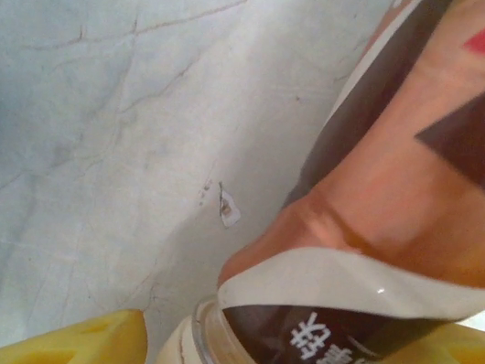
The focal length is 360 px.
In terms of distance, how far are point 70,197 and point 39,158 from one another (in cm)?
1.3

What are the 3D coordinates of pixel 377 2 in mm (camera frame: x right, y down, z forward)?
(35, -46, 91)

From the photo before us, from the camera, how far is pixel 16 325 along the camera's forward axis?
4.01 inches

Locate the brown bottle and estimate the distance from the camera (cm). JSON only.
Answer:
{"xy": [427, 183], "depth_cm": 4.8}

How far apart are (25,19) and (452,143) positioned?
0.351 feet

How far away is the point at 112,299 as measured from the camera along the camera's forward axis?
9.9 centimetres

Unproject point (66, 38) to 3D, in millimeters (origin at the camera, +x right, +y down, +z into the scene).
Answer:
(-46, -38, 98)

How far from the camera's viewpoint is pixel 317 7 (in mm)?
93

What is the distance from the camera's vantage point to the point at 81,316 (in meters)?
0.100

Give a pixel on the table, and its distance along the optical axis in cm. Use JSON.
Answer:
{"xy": [107, 110], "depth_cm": 9.8}

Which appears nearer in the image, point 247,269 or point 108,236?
point 247,269

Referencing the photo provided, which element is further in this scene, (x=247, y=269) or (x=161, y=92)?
(x=161, y=92)

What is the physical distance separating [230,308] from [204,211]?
0.033 meters

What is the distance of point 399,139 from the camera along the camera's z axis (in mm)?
51

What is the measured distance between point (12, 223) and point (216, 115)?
0.064 meters

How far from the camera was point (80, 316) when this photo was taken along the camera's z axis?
3.95 inches

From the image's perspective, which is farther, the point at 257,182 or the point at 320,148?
the point at 257,182

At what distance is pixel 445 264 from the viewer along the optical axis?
47 mm

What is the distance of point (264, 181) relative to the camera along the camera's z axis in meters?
0.095
